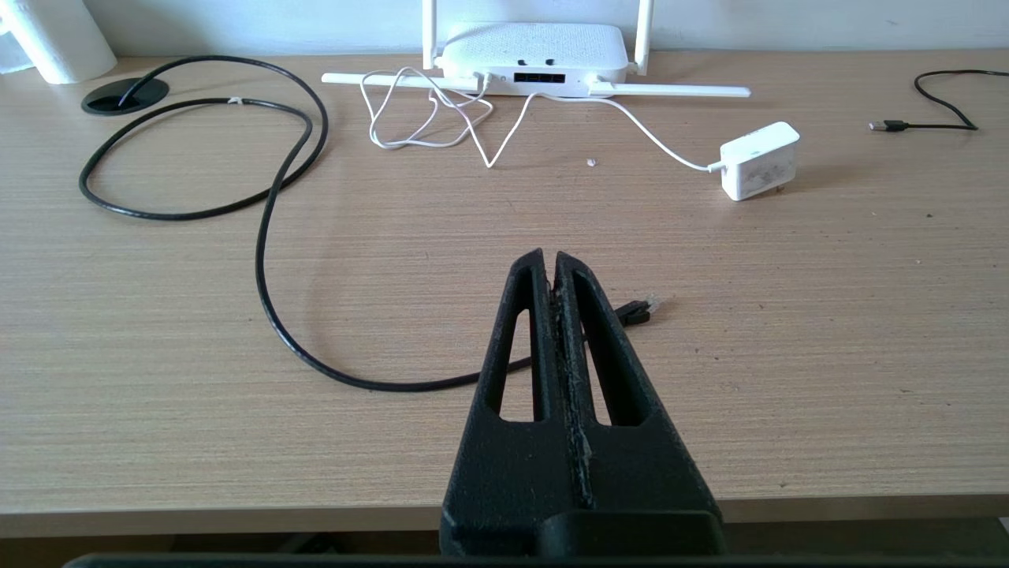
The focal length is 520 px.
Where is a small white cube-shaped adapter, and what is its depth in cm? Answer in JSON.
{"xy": [758, 155], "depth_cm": 42.4}
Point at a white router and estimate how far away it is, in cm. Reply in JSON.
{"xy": [562, 60], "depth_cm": 56.1}
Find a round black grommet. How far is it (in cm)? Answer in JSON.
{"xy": [99, 103], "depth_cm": 57.1}
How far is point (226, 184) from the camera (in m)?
0.473
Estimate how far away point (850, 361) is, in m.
0.340
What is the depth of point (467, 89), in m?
0.574
